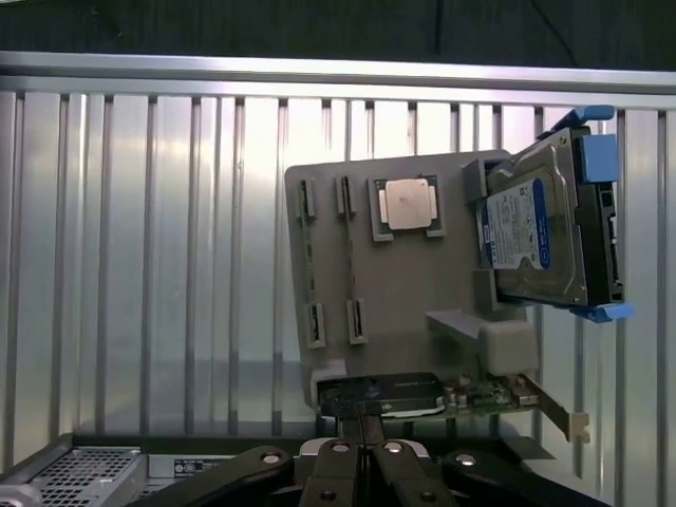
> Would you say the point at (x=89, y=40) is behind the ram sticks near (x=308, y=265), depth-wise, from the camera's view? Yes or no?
Yes
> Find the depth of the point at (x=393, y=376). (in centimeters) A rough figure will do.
Close to 34 cm.
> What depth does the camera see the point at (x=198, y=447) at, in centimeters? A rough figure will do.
Estimated at 35 cm.
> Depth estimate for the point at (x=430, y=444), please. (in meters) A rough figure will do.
I'd estimate 0.36 m.
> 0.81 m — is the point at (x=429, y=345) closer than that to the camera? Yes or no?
Yes
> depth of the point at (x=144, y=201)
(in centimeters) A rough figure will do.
Roughly 37 cm from the viewpoint.
